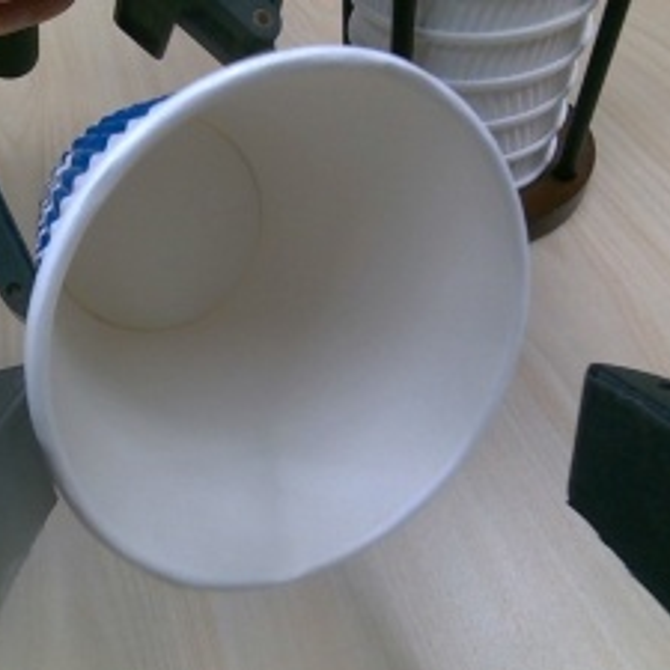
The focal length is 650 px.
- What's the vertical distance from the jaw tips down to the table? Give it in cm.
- Roughly 8.5cm.
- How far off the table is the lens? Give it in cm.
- Roughly 18.1cm.
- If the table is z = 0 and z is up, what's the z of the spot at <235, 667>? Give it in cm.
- Roughly 0.0cm.
